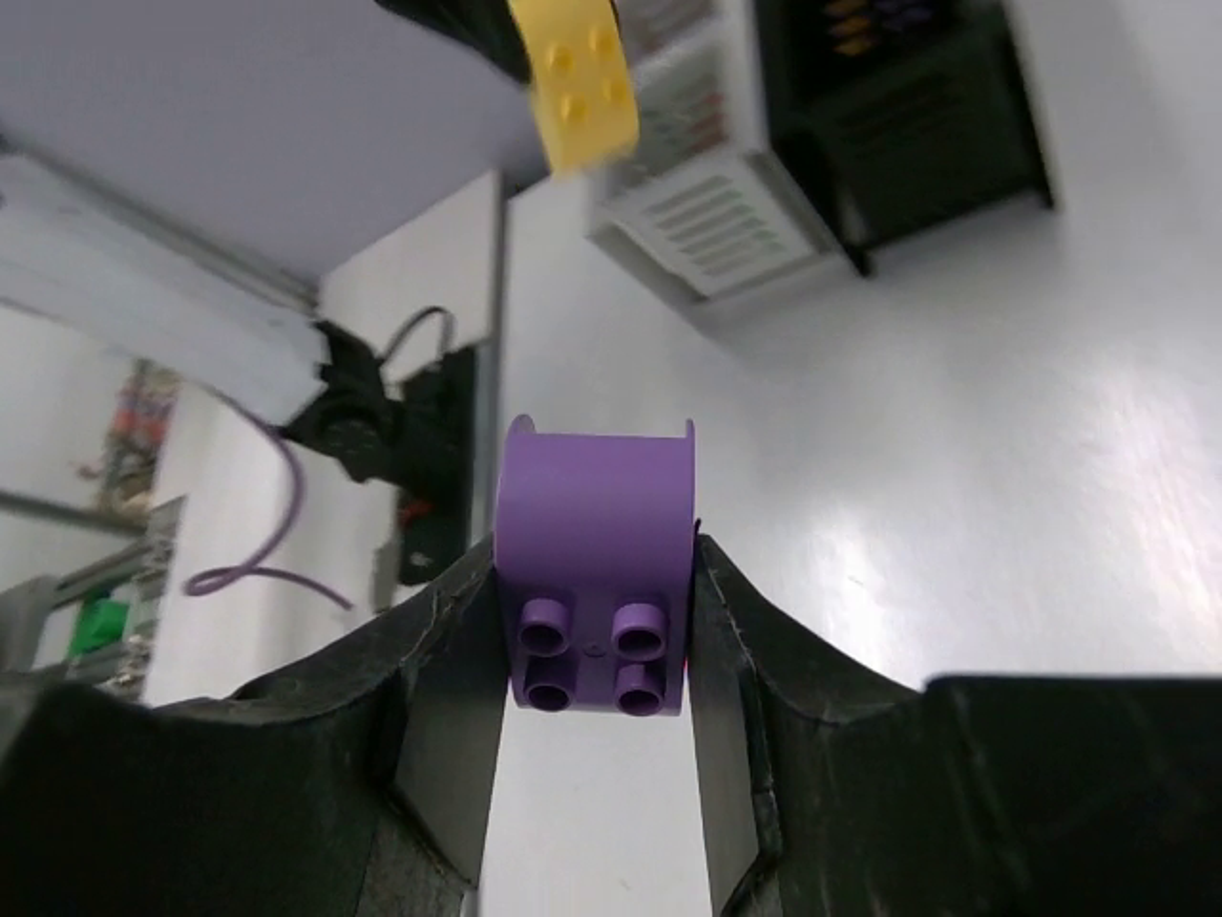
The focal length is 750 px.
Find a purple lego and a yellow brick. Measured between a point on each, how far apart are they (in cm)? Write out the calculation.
Purple lego: at (596, 511), depth ~ 11.7 cm
Yellow brick: at (583, 100), depth ~ 25.2 cm
Gap across the image ~ 12.9 cm
Depth gap = 25.2 - 11.7 = 13.5 cm
Total distance = sqrt(gap across the image**2 + depth gap**2) = sqrt(12.9**2 + 13.5**2) = 18.7 cm
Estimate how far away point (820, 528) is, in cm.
41.1
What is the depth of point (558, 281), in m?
0.617
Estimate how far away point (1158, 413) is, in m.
0.333
